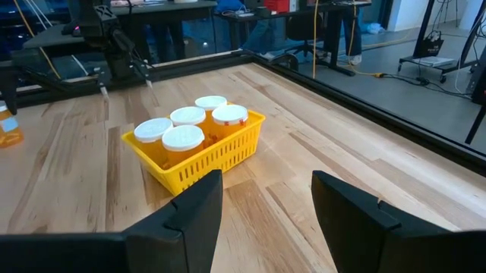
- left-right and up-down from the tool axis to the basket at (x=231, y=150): 3.0 cm left, 6.6 cm down
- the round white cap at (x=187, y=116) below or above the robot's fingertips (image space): Above
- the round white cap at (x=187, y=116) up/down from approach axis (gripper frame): 2.8 cm down
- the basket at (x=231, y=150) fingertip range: 19.7 cm
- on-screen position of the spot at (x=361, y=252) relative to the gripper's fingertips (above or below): Below
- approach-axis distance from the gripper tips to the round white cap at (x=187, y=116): 20.4 cm
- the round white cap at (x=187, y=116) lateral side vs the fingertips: Left
